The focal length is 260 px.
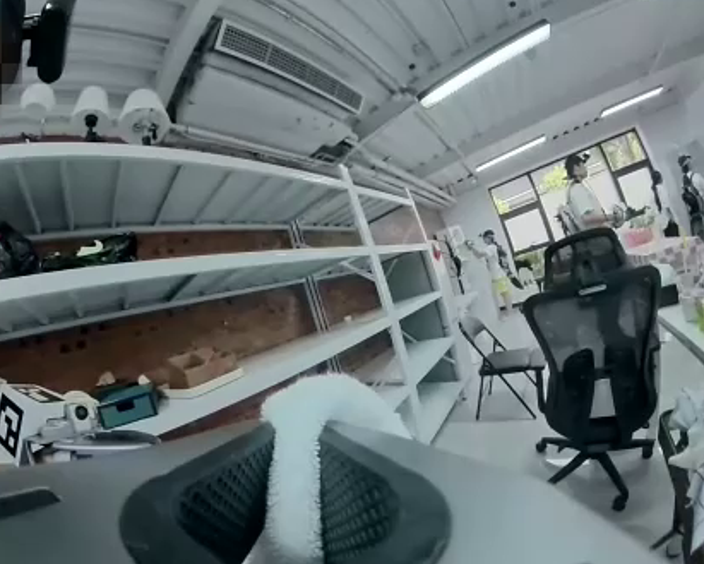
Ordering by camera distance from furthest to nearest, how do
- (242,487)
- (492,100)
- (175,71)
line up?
(492,100) > (175,71) > (242,487)

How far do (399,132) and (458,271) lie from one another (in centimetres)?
233.6

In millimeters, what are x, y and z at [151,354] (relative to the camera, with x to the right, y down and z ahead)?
(-933, 345, 961)

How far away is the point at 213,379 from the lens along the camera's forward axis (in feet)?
2.205

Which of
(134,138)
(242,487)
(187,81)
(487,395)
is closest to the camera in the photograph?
(242,487)

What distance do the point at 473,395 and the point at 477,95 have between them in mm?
3081

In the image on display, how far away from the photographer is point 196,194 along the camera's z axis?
39.42 inches

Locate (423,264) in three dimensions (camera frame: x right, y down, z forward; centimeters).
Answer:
(66.1, -15.7, 240.1)

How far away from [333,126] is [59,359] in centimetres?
230.4

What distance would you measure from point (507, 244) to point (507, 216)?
0.545m

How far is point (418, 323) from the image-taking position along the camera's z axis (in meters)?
2.464

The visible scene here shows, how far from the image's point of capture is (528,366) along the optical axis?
162.5cm

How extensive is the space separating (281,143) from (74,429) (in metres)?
2.170

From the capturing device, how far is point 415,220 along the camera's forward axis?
90.94 inches

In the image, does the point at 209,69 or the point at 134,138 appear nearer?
the point at 134,138

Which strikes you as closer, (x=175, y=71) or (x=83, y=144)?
(x=83, y=144)

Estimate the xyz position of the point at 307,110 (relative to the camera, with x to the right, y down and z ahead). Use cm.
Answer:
(-27.0, -122.1, 163.5)

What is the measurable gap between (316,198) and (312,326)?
900 millimetres

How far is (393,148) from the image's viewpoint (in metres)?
3.184

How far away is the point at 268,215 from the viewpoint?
5.111 feet

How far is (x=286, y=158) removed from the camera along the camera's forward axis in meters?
1.970

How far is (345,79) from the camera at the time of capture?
5.989 ft

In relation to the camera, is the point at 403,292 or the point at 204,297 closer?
the point at 204,297
